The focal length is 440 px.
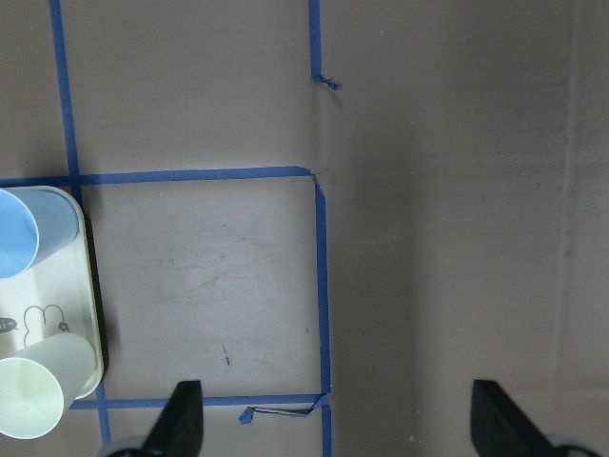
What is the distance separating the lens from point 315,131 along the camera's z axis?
42.3 centimetres

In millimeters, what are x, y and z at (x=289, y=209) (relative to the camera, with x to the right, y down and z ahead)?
(-17, -20, 435)

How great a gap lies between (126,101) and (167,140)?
5.3 cm

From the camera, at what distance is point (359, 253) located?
0.442 m

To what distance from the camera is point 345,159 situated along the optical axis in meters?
0.426

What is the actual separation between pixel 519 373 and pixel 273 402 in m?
0.259

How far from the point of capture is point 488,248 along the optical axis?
439 millimetres

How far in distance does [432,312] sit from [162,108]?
0.335 metres

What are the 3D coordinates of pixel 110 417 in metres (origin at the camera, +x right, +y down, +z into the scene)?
(-0.211, 0.202, 0.475)

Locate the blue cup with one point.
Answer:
(29,233)

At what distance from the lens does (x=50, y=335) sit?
0.462 metres

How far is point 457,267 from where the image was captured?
1.452 feet

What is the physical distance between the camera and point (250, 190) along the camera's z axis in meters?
0.433

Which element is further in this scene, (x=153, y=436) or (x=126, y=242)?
(x=126, y=242)

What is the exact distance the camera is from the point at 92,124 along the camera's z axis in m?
0.424

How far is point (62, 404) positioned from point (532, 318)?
453mm

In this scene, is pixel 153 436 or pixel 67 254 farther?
pixel 67 254
